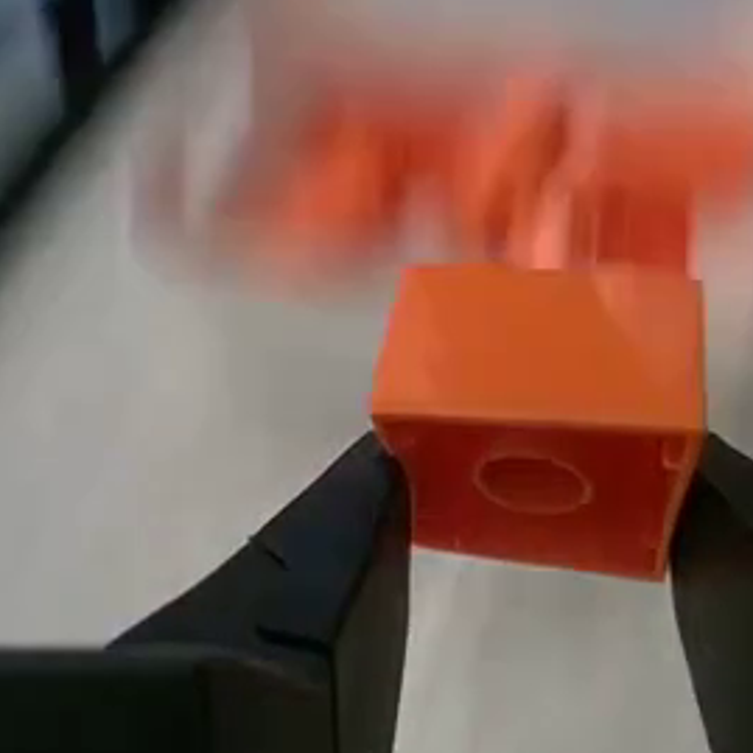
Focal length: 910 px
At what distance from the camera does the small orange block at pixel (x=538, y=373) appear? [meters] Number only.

0.089

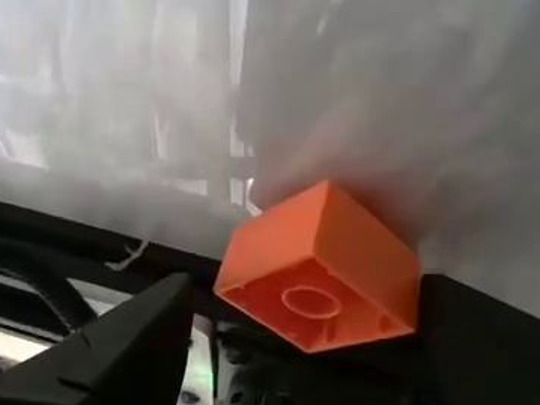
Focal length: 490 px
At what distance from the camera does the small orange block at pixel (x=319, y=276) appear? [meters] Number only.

0.099

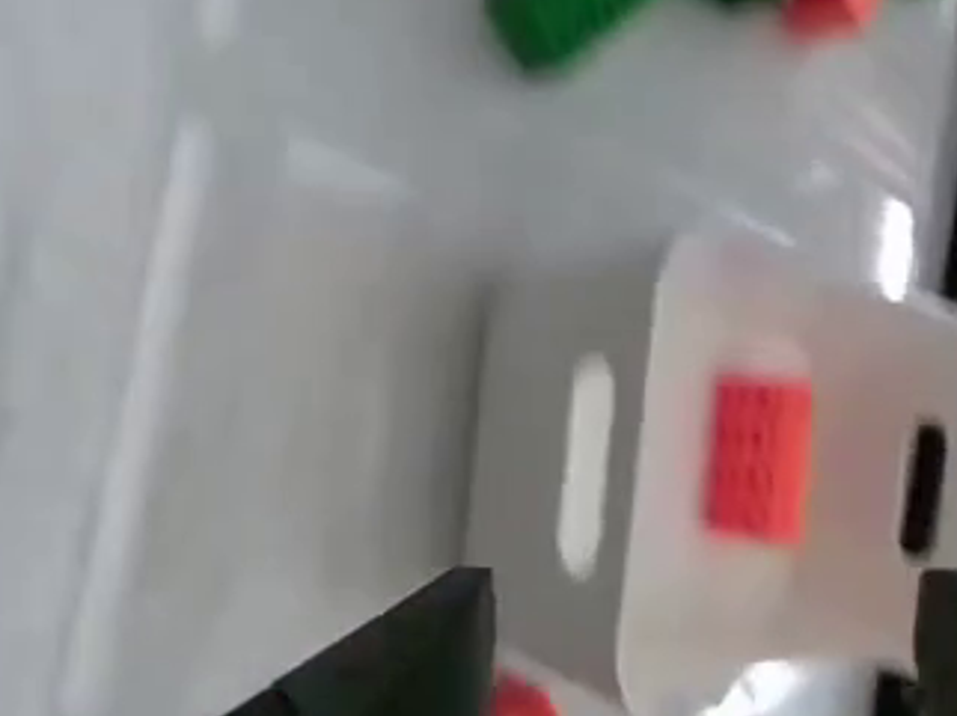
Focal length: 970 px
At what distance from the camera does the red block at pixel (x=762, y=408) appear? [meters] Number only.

0.380

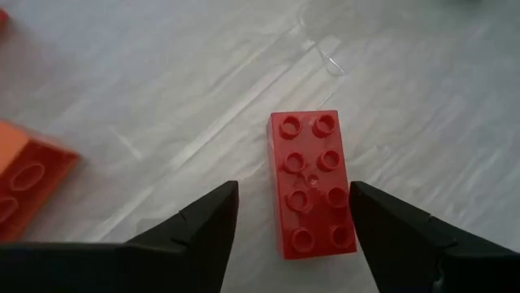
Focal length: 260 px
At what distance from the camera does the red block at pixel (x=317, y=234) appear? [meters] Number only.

0.109

